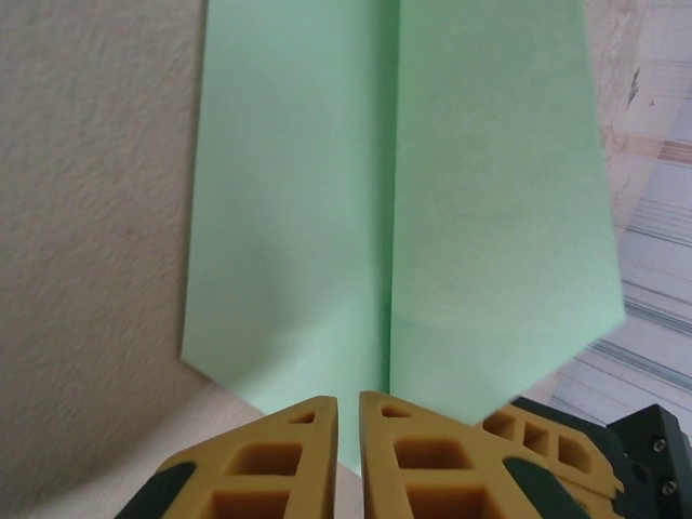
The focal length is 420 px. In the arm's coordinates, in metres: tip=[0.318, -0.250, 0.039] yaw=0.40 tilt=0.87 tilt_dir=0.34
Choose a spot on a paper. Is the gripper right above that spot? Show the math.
Paper: pixel (505, 270)
Spot straight below the gripper: (277, 364)
Gap right in the image ~ 0.052 m
Gap up in the image ~ 0.018 m
Image right, in the arm's axes = (cos(yaw), sin(yaw)) = (cos(0.40), sin(0.40)) = (0.921, 0.389)
Image up, in the arm's axes = (-sin(yaw), cos(yaw)) = (-0.389, 0.921)
Move = gap right * image right + gap up * image up = 0.052 * (0.921, 0.389) + 0.018 * (-0.389, 0.921) = (0.041, 0.037) m
New position = tip + move = (0.318, -0.250) + (0.041, 0.037) = (0.359, -0.213) m
Length of the move = sqrt(0.041**2 + 0.037**2) = 0.055 m
Lined up (within 0.02 m)? 0.055 >= 0.02, so no
